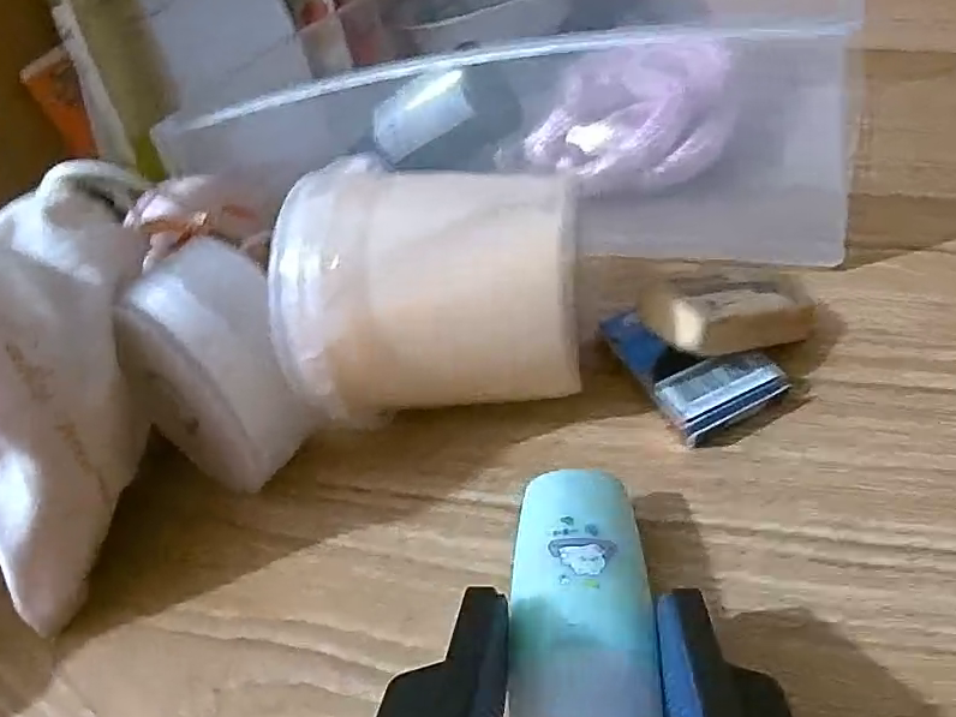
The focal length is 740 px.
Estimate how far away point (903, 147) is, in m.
0.244
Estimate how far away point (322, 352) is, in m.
0.156
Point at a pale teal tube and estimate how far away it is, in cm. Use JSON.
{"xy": [584, 655], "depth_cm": 10.5}
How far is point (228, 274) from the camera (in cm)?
16.5
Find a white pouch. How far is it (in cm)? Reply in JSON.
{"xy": [11, 378], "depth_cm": 13.8}
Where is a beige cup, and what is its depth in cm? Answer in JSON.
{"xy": [443, 287], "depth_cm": 15.3}
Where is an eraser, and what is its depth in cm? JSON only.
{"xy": [727, 310], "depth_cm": 16.5}
